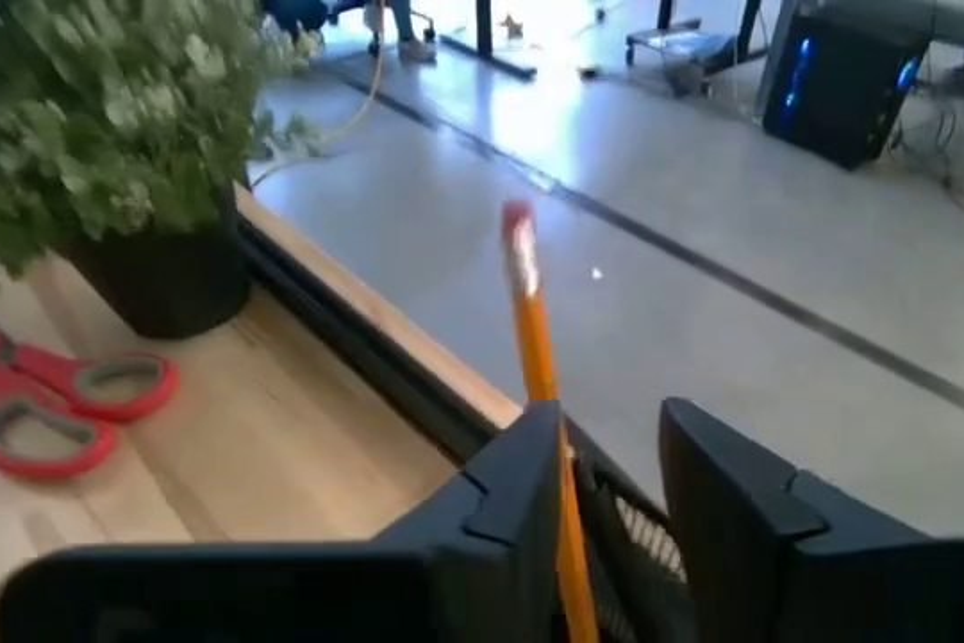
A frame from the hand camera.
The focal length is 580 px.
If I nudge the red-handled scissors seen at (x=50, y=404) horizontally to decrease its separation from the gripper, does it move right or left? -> right
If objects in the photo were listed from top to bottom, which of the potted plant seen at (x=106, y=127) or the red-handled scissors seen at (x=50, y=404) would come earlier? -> the potted plant
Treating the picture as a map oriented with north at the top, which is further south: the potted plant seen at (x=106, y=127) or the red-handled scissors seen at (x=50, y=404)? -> the red-handled scissors
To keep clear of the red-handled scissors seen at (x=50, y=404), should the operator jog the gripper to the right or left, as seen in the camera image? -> right
